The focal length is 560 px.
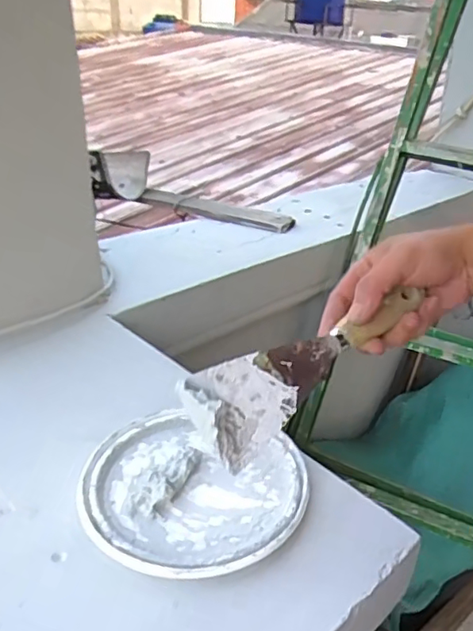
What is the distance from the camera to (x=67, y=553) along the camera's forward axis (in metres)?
0.415

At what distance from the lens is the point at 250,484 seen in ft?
1.516

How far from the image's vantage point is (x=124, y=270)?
0.826 metres

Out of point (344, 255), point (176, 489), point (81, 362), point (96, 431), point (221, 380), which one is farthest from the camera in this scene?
point (344, 255)

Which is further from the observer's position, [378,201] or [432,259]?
[378,201]

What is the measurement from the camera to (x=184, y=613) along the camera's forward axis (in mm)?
369

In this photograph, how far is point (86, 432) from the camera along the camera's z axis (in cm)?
54.7

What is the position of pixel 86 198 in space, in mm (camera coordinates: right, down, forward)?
(-182, -142, 711)

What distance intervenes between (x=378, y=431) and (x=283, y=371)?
3.324 feet

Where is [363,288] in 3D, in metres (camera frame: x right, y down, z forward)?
(0.091, -0.019, 0.393)

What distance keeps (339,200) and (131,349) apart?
2.202 ft

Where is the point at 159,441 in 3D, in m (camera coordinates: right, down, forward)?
(-0.068, 0.112, 0.508)

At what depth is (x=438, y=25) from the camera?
2.749 ft

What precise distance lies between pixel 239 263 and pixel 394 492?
1.639ft

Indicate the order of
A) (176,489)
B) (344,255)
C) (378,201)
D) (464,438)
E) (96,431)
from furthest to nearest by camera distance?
1. (464,438)
2. (344,255)
3. (378,201)
4. (96,431)
5. (176,489)

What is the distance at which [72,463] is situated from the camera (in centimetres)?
50.8

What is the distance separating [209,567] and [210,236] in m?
0.653

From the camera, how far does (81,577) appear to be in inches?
15.55

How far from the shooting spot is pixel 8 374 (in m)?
0.605

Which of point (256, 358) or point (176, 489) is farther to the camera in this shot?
point (176, 489)

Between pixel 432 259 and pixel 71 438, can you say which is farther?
pixel 71 438

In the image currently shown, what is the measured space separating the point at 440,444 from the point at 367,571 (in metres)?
0.975

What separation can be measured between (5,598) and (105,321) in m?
0.365
